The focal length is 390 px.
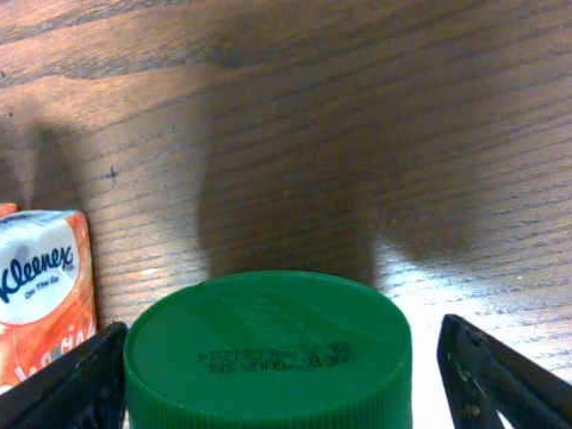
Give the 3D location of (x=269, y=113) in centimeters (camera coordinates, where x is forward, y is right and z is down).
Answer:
(11.5, -0.5, -3.0)

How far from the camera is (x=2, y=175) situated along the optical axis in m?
0.137

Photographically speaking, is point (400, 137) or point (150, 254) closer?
point (400, 137)

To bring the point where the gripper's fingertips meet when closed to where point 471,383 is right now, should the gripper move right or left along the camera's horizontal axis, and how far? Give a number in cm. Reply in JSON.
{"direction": "right", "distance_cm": 3.3}

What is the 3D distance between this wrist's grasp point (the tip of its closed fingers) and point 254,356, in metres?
0.017

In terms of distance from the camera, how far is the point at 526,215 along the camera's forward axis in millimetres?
109

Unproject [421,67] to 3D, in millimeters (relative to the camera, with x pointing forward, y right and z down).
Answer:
(105, 37, -40)

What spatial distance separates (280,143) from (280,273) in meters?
0.040

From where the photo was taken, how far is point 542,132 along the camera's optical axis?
0.339 feet

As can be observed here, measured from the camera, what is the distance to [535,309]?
11.3 cm

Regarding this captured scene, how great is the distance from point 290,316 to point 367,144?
2.10 inches

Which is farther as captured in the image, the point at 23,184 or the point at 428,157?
the point at 23,184

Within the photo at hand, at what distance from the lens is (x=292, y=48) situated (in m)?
0.110

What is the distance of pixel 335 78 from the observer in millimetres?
110

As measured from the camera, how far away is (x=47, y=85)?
4.98 inches

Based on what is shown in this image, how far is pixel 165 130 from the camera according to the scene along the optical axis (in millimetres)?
122

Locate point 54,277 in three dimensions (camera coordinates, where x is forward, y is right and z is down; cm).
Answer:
(11.5, -7.0, 1.9)

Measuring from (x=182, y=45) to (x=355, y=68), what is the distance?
52mm

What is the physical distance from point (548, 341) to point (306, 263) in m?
0.075

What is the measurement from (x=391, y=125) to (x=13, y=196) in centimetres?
13.4

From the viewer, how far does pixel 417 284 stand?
0.388ft

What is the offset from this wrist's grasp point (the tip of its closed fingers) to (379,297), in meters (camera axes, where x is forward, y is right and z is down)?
(0.005, 0.026, -0.013)

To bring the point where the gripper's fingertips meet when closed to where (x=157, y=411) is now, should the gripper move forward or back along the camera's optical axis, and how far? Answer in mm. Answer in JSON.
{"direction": "back", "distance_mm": 28}
